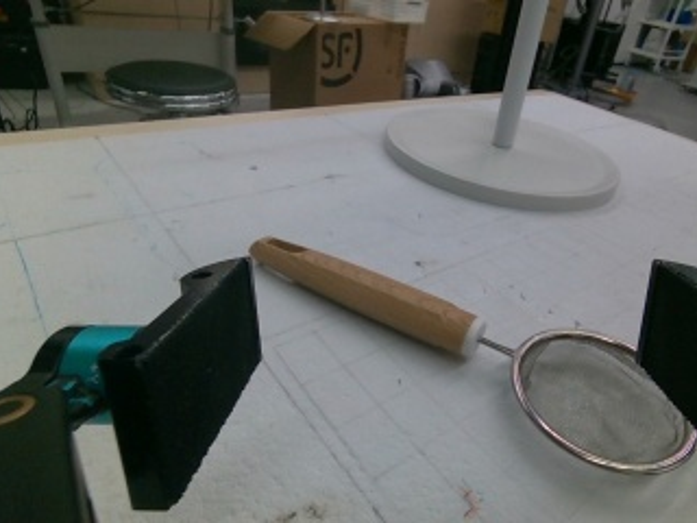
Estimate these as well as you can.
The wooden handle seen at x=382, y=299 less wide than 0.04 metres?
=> yes
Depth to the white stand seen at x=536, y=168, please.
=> 0.386 metres
